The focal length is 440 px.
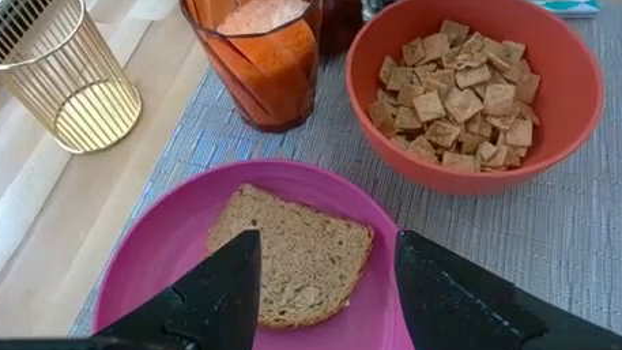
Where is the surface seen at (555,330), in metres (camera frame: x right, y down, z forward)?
(0.034, 0.021, 0.062)

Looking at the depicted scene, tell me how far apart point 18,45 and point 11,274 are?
0.537 feet

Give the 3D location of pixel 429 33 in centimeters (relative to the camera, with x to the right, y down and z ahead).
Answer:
(8.7, -10.5, 33.1)

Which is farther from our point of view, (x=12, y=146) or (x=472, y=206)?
(x=12, y=146)

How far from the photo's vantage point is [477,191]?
0.26 metres

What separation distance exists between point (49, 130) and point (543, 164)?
13.29 inches

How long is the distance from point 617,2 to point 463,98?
21.9 cm

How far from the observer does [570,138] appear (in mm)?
259

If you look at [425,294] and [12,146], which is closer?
[425,294]

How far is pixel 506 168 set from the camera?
0.29 m

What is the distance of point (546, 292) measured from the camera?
0.28 m

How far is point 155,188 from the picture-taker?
12.87 inches

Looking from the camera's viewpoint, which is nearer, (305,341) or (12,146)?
(305,341)

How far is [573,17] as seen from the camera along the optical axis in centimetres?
38.7

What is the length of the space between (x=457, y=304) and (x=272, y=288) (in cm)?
19.7

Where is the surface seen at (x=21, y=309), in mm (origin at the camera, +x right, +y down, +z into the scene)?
(-197, 92, 288)

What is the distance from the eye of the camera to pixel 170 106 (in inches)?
14.38

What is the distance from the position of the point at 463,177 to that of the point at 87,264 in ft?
0.83

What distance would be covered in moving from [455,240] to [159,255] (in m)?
0.20

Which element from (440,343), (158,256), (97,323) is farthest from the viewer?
(158,256)

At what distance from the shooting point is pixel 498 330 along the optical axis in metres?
0.06

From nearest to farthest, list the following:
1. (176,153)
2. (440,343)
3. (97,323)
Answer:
(440,343) → (97,323) → (176,153)

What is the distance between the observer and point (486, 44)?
1.025ft
